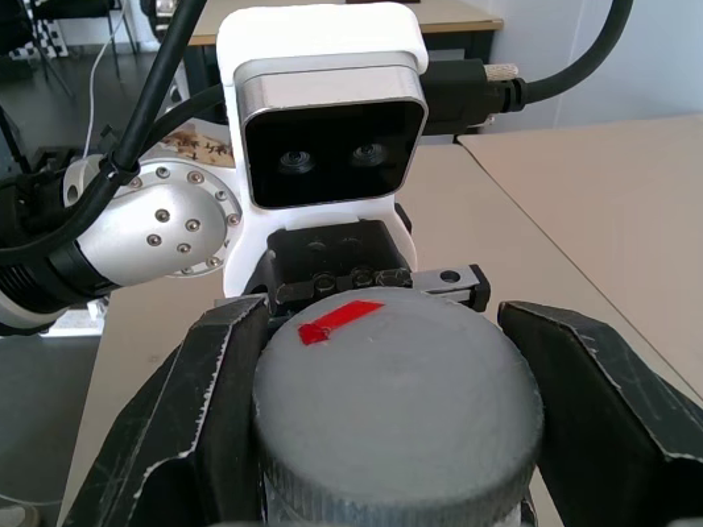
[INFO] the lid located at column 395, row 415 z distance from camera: 76 millimetres
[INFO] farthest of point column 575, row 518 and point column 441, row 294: point column 441, row 294
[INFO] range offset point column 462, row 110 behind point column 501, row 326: 29 millimetres
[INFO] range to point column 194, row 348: 74 millimetres
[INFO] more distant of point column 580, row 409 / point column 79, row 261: point column 79, row 261
